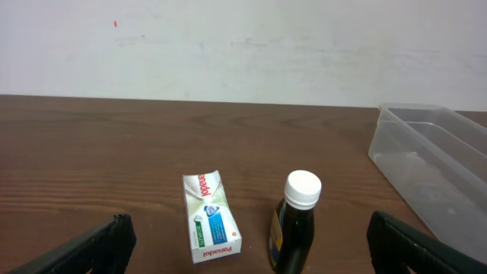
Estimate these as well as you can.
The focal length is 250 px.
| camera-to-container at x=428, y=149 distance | 30.8 cm |
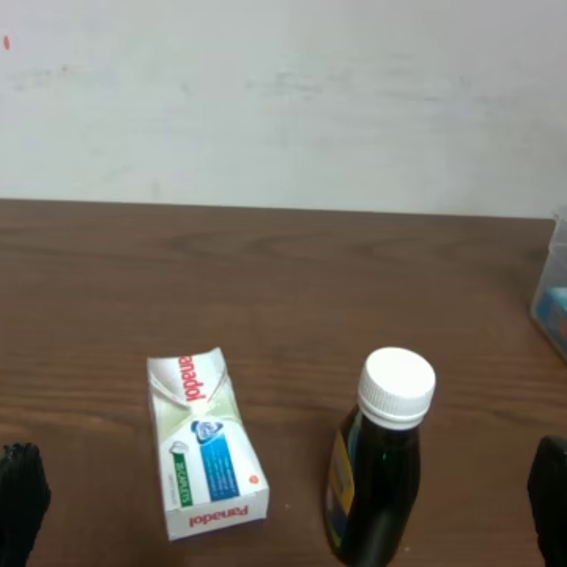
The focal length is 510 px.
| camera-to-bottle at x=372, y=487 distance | 22.1 cm |
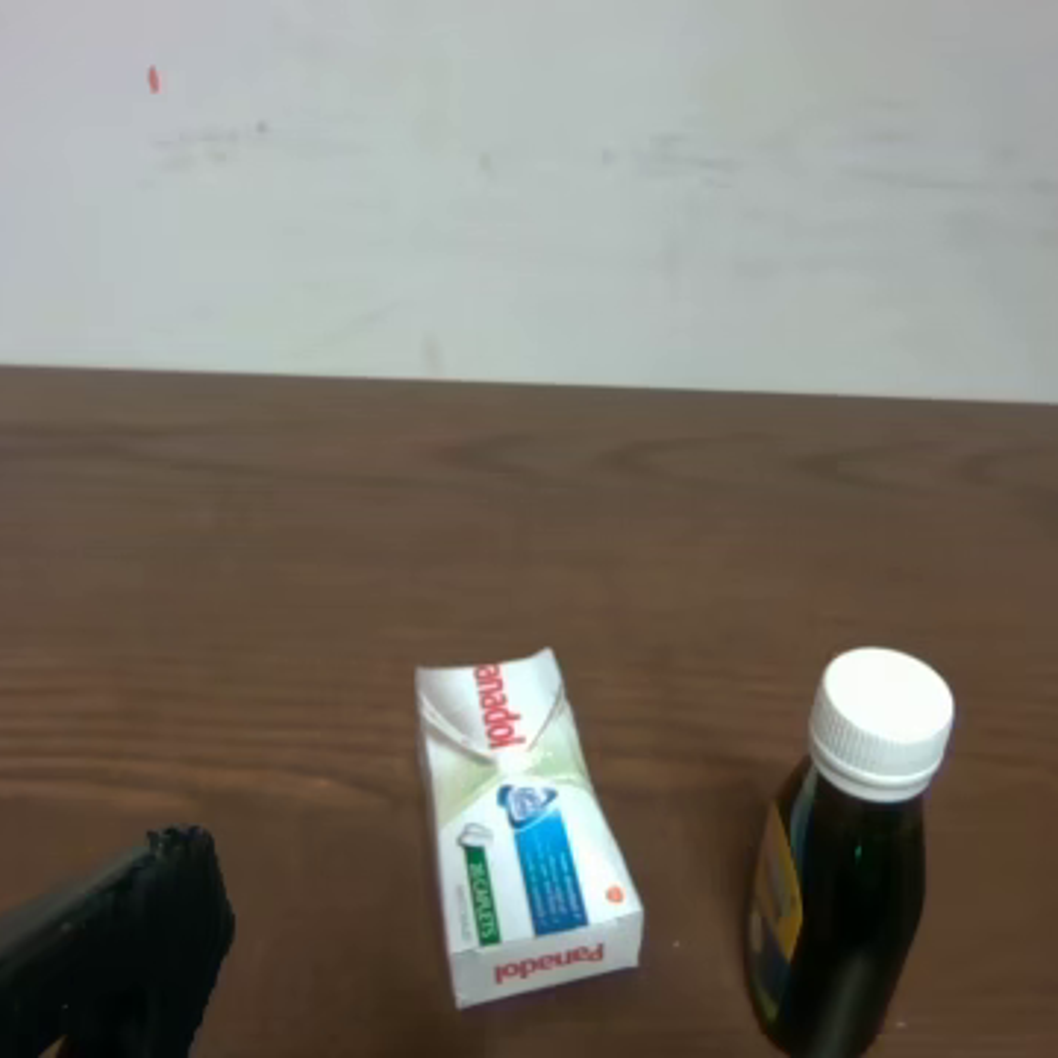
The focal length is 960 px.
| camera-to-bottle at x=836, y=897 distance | 22.0 cm |
